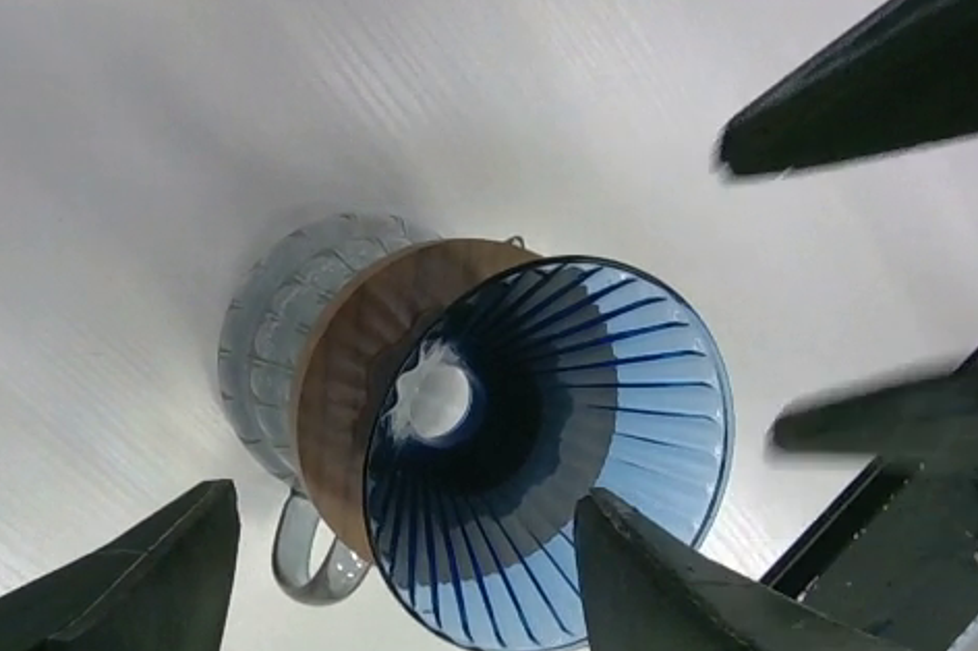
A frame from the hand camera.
how far left or right do the fingers have to go to be in line with the filter at pixel (572, 378)
[A] left 4.8 centimetres
[B] right 4.8 centimetres
[B]
how far is the filter at pixel (572, 378) in front of gripper along the direction its pointing
[A] 4.0 centimetres
[B] 7.2 centimetres
[B]
